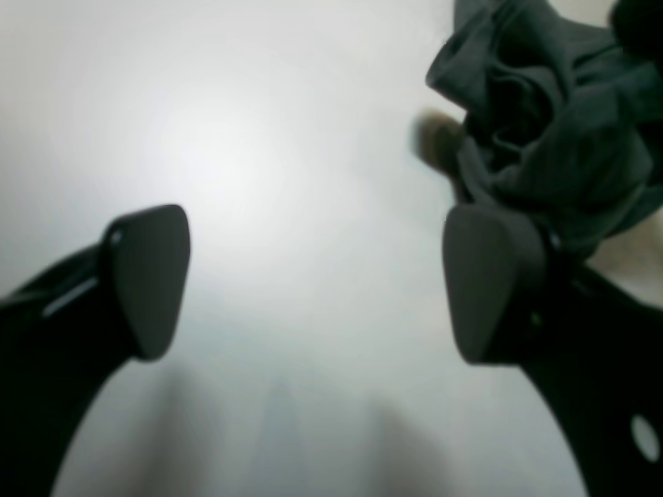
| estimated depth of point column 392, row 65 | 259 mm |
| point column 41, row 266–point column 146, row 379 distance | 70 mm |
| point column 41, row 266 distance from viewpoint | 163 mm |
